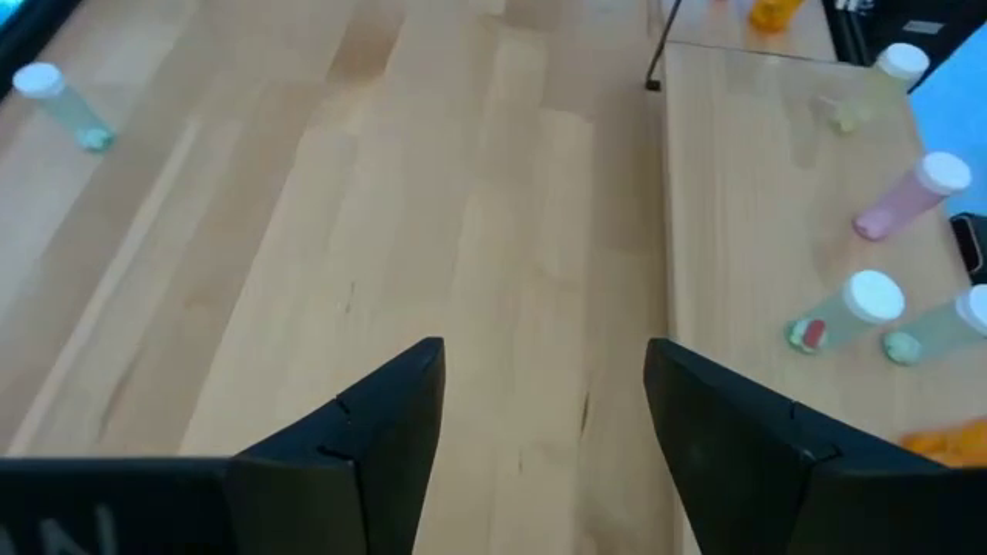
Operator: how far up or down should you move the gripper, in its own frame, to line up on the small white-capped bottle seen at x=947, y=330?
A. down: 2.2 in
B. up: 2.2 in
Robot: A
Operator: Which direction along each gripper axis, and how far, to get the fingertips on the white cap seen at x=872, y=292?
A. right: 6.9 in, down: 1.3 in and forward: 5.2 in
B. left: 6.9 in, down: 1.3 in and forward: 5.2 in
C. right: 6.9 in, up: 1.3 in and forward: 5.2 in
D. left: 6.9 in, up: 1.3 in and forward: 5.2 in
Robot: A
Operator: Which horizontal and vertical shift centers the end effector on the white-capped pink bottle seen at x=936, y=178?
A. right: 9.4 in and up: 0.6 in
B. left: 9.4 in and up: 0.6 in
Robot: A
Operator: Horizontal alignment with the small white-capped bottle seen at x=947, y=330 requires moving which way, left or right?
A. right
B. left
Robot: A
